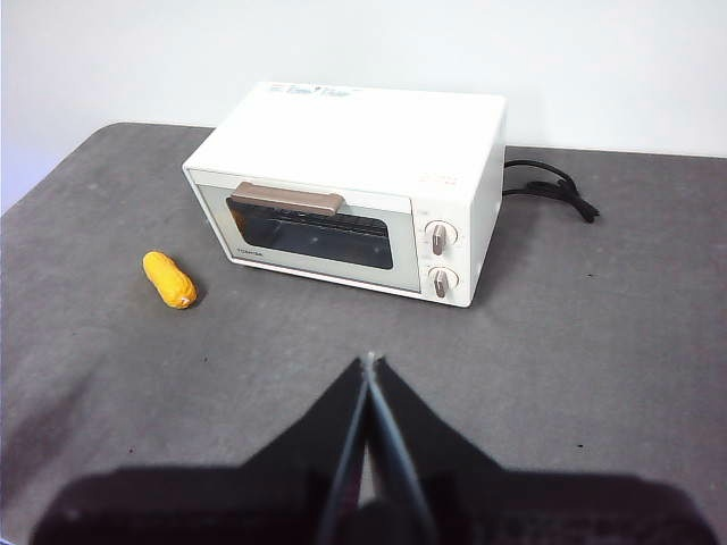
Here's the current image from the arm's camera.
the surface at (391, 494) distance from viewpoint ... 9.4 centimeters.
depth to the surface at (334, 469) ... 7.9 centimeters.
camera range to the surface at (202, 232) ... 84.5 centimeters.
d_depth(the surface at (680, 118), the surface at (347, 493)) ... 69.5 centimeters.
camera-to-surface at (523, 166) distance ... 86.3 centimeters.
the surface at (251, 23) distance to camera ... 85.9 centimeters.
